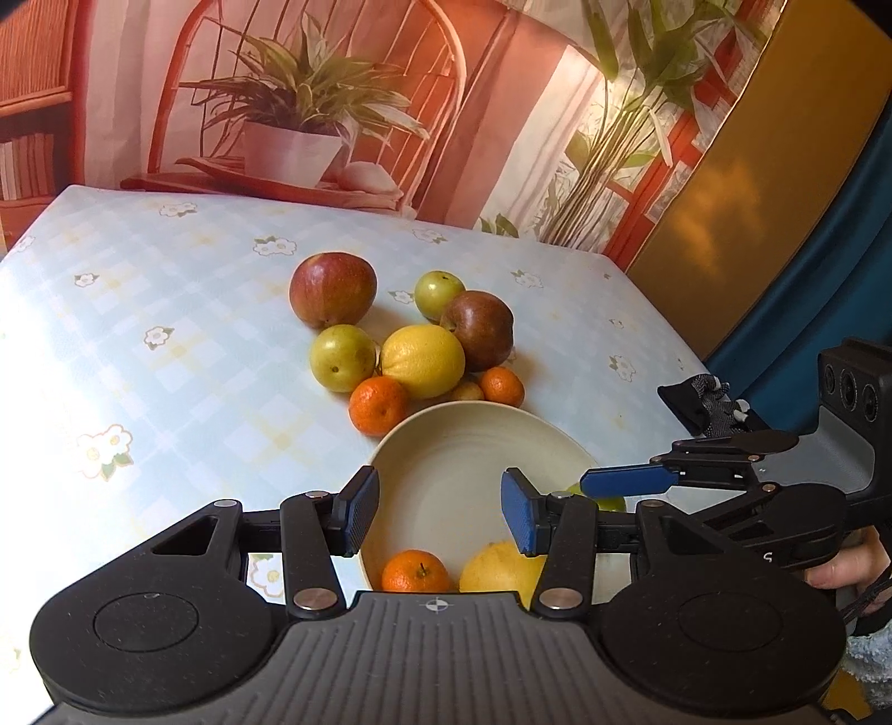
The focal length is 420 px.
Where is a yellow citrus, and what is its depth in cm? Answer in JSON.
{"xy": [422, 356], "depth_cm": 28.3}
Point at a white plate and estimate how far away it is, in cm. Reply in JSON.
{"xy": [441, 464], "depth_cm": 27.6}
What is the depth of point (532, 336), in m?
0.431
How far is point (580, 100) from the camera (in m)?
0.521
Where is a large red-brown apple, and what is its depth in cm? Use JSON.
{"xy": [333, 285], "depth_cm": 29.6}
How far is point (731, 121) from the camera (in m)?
0.546
